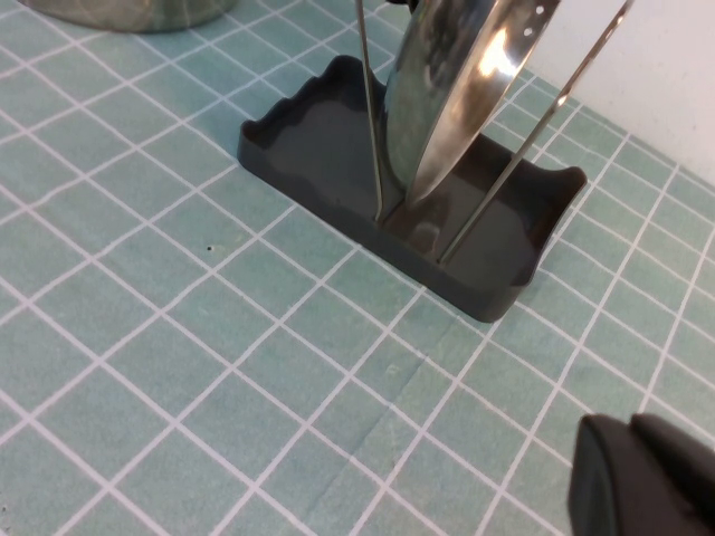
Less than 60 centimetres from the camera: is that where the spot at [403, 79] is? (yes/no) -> yes
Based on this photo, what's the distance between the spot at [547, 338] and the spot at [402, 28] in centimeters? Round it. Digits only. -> 31
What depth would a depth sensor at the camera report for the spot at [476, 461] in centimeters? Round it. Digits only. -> 33
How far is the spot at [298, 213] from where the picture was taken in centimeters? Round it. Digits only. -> 40
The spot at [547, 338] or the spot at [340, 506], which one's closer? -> spot at [340, 506]
